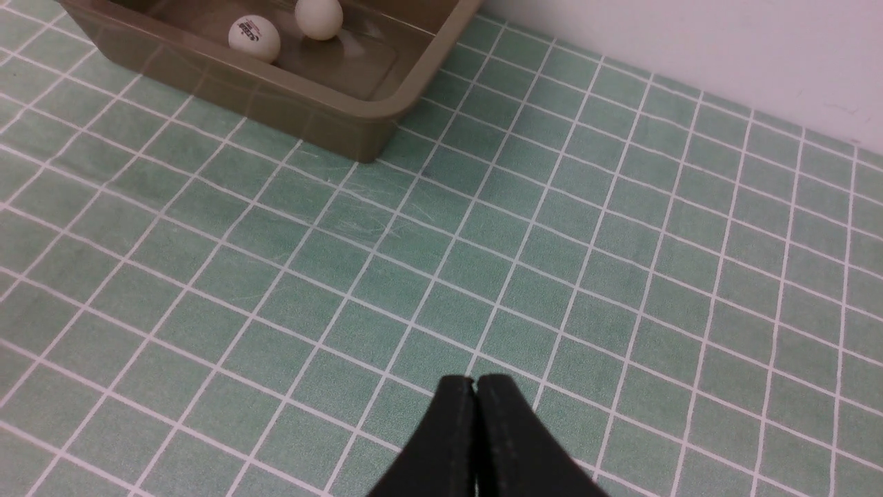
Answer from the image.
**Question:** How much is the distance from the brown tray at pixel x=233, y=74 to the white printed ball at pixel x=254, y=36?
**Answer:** 73 millimeters.

